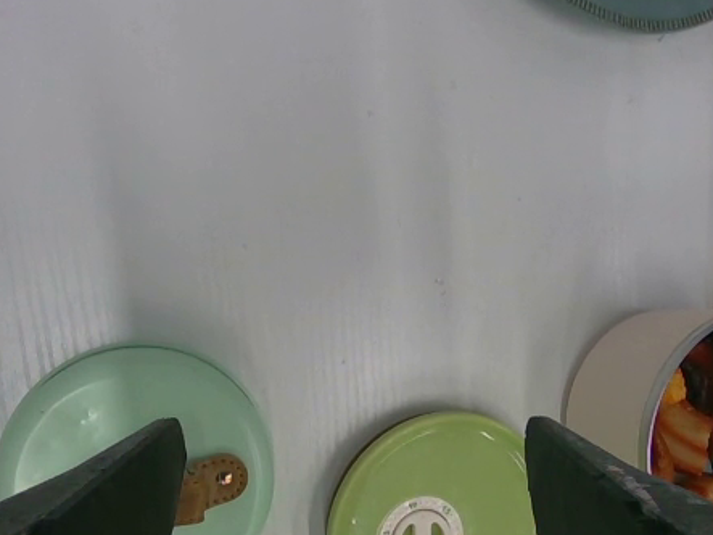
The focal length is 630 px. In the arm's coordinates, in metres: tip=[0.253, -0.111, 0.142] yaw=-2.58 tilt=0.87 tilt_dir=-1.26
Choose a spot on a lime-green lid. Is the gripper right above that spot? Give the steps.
Lime-green lid: pixel (432, 530)
Spot straight below the gripper: (269, 378)
Offset right in the picture ≈ 0.074 m
Offset up in the picture ≈ -0.074 m
Picture right, in the arm's axes = (cos(yaw), sin(yaw)) = (cos(-2.58), sin(-2.58)) = (-0.846, -0.533)
Picture up, in the arm's axes = (-sin(yaw), cos(yaw)) = (0.533, -0.846)
Move = offset right × picture right + offset up × picture up = 0.074 × (-0.846, -0.533) + (-0.074) × (0.533, -0.846) = (-0.102, 0.023) m
Target = tip + move = (0.253, -0.111) + (-0.102, 0.023) = (0.151, -0.088) m
Length of the move = √((-0.102)² + 0.023²) = 0.105 m
Lined up (within 0.02 m)? 0.105 ≥ 0.02, so no
